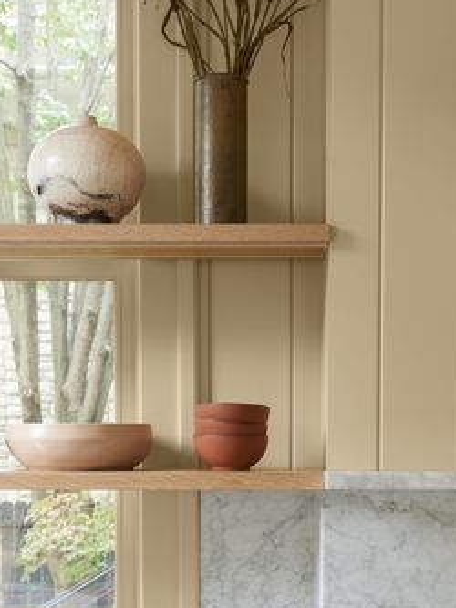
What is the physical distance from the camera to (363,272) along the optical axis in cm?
202

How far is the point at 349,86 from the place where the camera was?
6.68 feet

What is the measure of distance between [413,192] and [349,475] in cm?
51

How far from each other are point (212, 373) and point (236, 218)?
32cm

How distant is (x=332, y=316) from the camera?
2005mm

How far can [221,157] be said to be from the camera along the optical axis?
210 centimetres

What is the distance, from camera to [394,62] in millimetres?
2036

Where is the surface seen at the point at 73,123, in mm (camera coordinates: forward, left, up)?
(2252, 296, 346)

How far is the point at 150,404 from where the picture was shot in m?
2.22

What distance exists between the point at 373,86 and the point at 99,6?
0.65 metres

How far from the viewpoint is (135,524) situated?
2261 millimetres

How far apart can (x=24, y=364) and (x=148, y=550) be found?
1.50 feet

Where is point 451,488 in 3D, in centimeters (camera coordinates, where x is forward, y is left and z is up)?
(195, -39, -32)

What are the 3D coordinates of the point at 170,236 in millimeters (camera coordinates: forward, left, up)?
(1998, 99, 115)

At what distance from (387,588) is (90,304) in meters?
0.82

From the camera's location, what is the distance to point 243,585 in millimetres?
2196

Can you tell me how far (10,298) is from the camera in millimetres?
2335

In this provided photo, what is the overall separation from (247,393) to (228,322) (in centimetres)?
14
